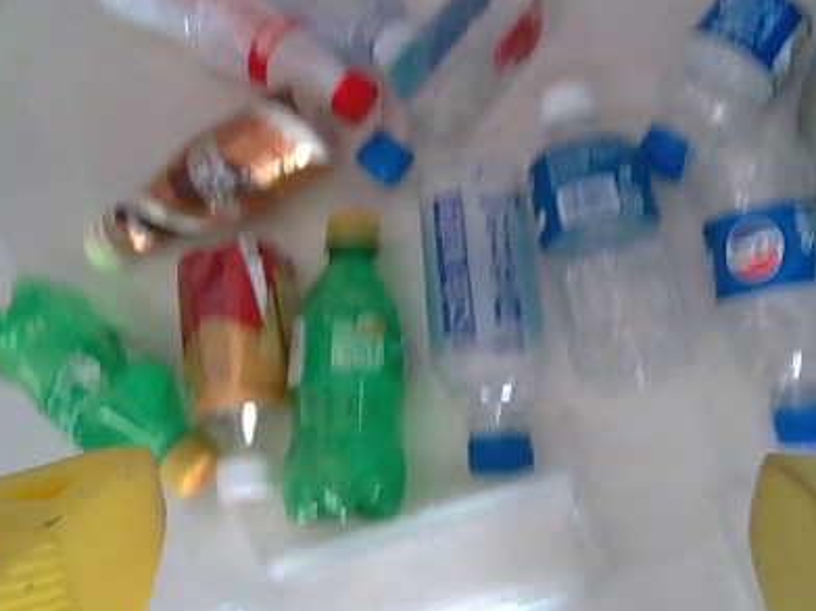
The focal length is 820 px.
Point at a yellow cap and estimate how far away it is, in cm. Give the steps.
Pixel: (188, 468)
Edges: (172, 447), (207, 482)
Apparent size = √((207 - 172)² + (482 - 447)²) = 49 px
Physical size ≈ 2.6 cm
Distance from the camera = focal length · physical size / apparent size = 820 · 2.6 / 49 = 43.5 cm
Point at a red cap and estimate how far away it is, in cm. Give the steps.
Pixel: (355, 94)
Edges: (342, 118), (367, 75)
Apparent size = √((367 - 342)² + (118 - 75)²) = 50 px
Physical size ≈ 3.1 cm
Distance from the camera = focal length · physical size / apparent size = 820 · 3.1 / 50 = 50.8 cm
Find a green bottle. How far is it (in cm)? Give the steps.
Pixel: (347, 453)
Edges: (345, 213), (345, 518)
Apparent size = 518 - 213 = 305 px
Physical size ≈ 15.7 cm
Distance from the camera = focal length · physical size / apparent size = 820 · 15.7 / 305 = 42.2 cm
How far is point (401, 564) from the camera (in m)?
0.38
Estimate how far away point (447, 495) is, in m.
0.43
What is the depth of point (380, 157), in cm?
46.7
